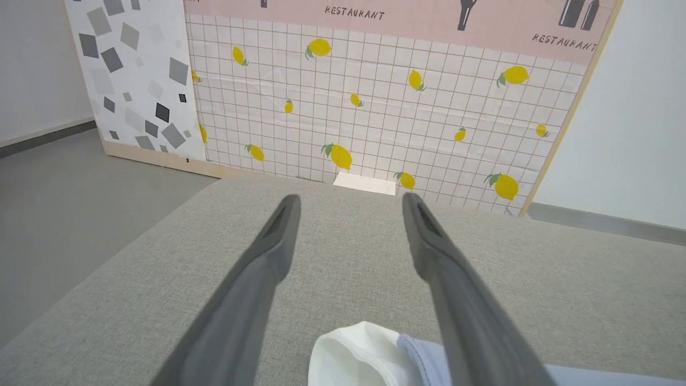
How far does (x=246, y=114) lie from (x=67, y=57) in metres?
1.23

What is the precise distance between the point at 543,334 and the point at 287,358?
238 mm

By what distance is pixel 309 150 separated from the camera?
999 millimetres

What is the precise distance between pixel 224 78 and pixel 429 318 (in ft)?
3.25

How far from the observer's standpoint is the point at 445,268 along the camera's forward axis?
0.246 feet

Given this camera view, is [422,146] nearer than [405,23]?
No

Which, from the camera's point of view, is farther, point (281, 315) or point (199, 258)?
point (199, 258)

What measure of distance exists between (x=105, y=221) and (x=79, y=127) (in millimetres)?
1022

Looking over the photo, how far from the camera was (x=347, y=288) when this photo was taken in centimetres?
27.0

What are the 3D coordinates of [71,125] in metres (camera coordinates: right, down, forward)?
(-1.541, -0.322, 1.418)

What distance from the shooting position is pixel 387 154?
94.2 centimetres

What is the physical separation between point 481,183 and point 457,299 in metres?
0.97

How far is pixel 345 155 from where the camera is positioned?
3.209 feet

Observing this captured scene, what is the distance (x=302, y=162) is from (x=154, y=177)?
2.282 ft

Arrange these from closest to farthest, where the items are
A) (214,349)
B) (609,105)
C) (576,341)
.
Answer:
(214,349) → (576,341) → (609,105)

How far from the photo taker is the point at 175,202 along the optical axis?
3.282 ft

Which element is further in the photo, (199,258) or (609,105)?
(609,105)

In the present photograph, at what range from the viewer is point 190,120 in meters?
1.04

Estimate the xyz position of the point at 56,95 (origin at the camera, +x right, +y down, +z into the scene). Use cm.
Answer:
(-153.1, -46.8, 131.9)

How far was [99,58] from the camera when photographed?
3.282ft

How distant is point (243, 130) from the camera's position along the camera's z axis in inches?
40.00

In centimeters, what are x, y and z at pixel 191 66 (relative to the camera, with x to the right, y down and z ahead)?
(-54.5, -42.2, 93.4)

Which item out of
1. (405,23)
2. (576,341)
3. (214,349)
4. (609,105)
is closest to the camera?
(214,349)
